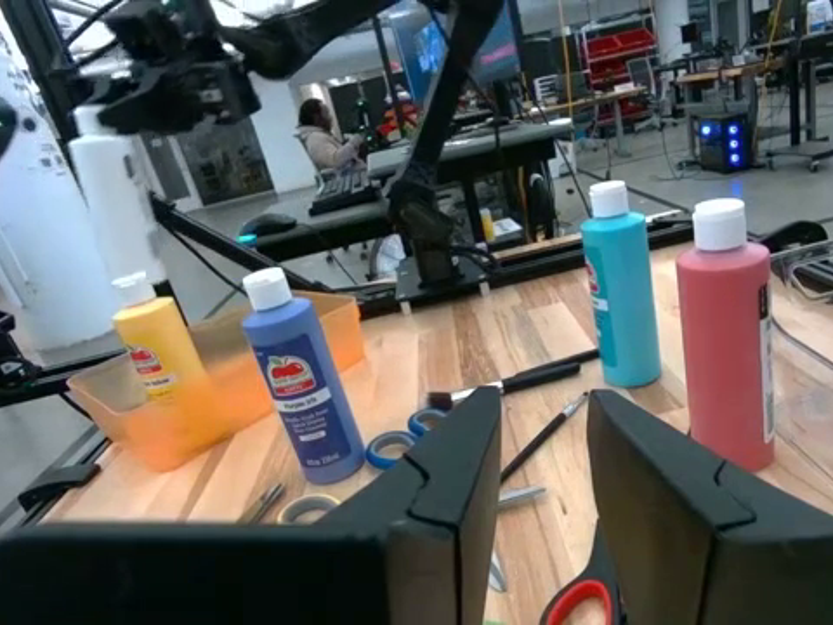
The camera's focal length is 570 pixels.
true width of the white cap at (719, 214) ... 1.0in
the pink bottle at (726, 263) ↔ the white cap at (719, 214) distance ... 1.0in
